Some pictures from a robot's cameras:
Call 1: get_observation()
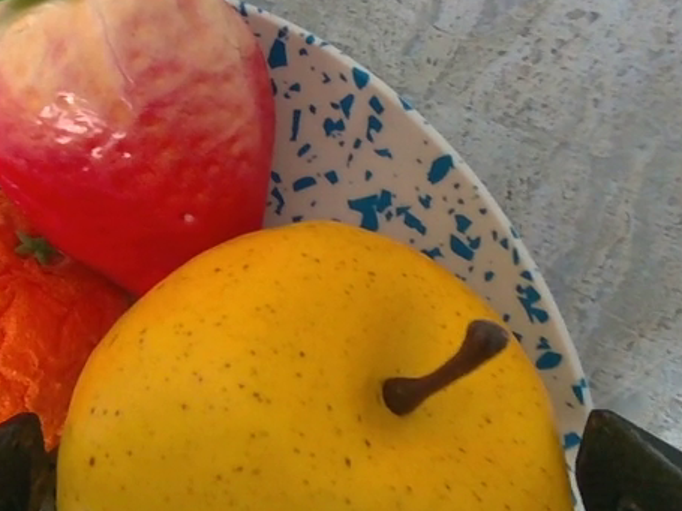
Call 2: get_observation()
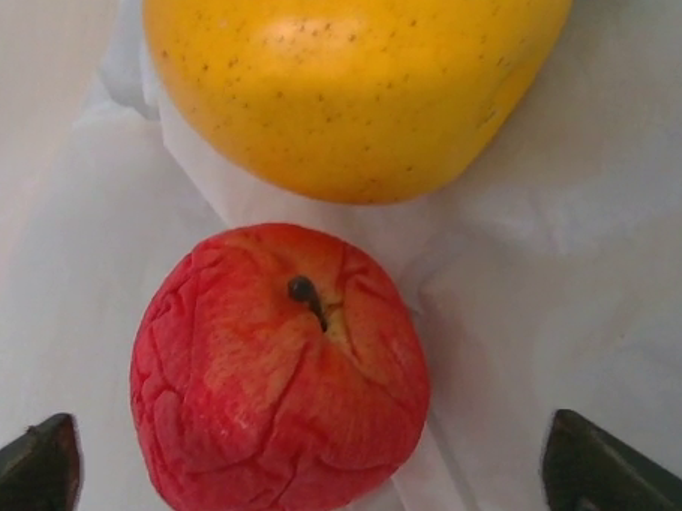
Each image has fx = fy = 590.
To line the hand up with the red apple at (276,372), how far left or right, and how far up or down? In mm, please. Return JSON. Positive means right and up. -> {"right_mm": -6, "up_mm": 7}
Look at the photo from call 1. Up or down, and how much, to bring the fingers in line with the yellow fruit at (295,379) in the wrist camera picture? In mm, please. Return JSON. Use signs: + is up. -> {"up_mm": 24}
